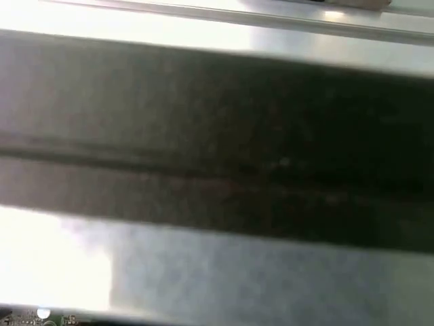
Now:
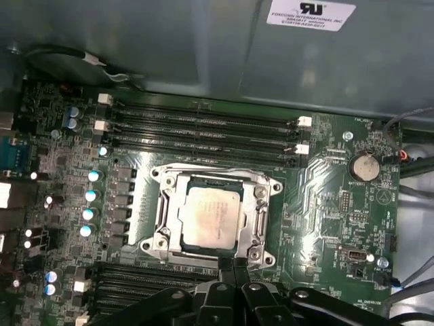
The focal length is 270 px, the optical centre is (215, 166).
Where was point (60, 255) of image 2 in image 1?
out of view
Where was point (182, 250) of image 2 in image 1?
out of view
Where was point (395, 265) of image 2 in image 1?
out of view
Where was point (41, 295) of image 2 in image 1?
out of view
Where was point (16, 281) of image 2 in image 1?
out of view
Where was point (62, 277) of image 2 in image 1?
out of view
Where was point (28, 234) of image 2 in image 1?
out of view
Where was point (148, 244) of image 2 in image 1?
out of view
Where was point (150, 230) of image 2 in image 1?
out of view
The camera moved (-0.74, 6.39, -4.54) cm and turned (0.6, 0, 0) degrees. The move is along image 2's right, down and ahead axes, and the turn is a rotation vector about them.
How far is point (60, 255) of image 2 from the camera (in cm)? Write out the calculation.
Same point in image 1: out of view, so can't triangulate
Depth ≈ 20.4 cm
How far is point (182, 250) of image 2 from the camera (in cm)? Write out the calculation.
Same point in image 1: out of view, so can't triangulate
Depth ≈ 20.0 cm
